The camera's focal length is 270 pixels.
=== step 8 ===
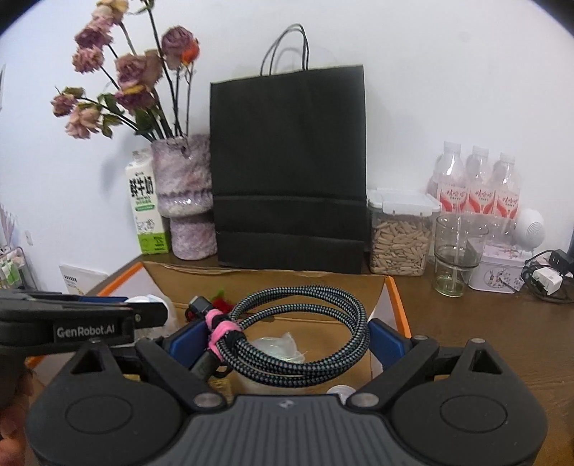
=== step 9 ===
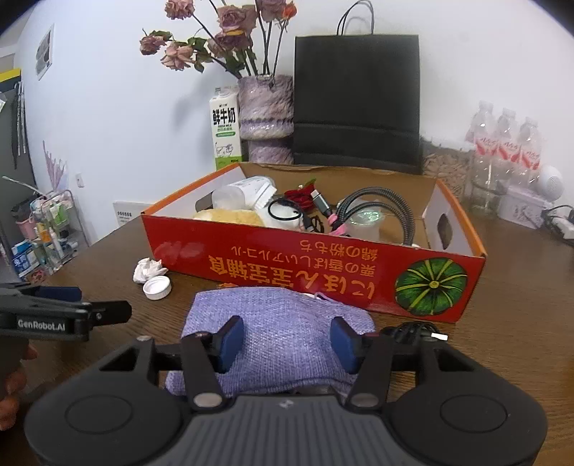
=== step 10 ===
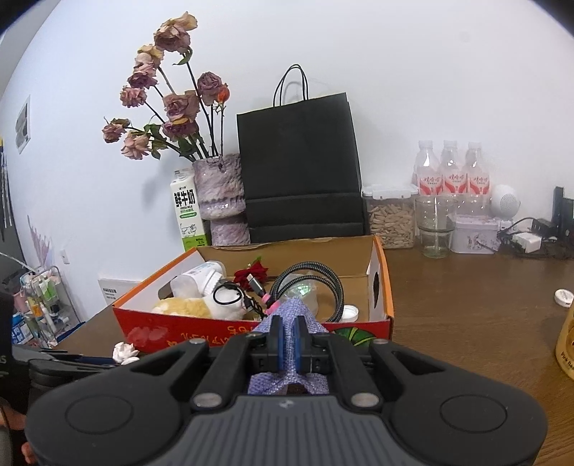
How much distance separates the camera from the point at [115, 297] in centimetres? 110.2 centimetres
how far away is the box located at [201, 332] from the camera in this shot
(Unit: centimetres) 25.2 centimetres
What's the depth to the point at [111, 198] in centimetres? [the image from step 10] 89.0 centimetres
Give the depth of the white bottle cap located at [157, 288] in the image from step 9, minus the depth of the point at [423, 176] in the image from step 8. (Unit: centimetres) -18.6 centimetres
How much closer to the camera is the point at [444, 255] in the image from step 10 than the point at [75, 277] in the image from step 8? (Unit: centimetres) 43.0 centimetres
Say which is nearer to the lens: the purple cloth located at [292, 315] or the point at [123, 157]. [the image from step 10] the purple cloth located at [292, 315]
